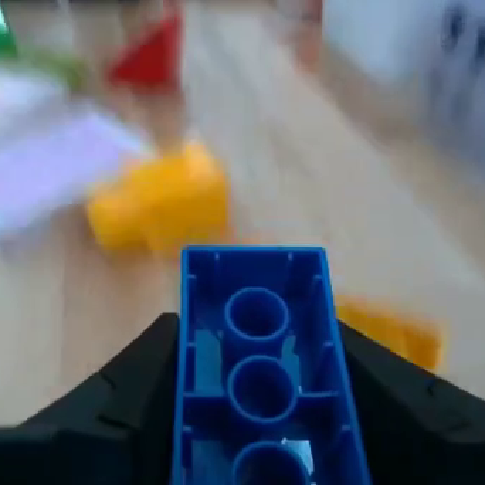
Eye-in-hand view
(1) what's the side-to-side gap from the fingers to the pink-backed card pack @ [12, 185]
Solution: 10.3 centimeters left
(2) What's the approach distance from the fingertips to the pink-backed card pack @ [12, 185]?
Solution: Approximately 11.7 centimeters
